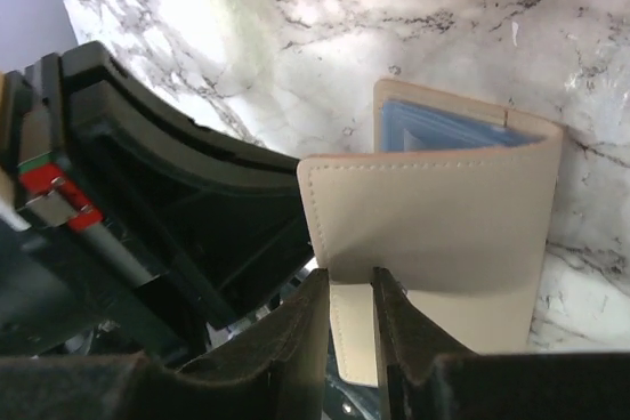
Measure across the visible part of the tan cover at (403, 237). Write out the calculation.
Real span ≈ 7.6 cm
Edge pixels: (307, 221), (542, 260)
Apparent span = √((542 − 307)² + (260 − 221)²) = 238 px
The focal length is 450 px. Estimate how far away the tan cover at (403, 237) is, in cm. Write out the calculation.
Distance = focal length × real span ÷ apparent span = 450 × 7.6 ÷ 238 = 14.4 cm
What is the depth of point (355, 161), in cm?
12.6
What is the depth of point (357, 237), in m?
0.140
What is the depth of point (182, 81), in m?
0.315
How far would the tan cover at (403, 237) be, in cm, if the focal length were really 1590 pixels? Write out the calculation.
Distance = focal length × real span ÷ apparent span = 1590 × 7.6 ÷ 238 = 50.8 cm
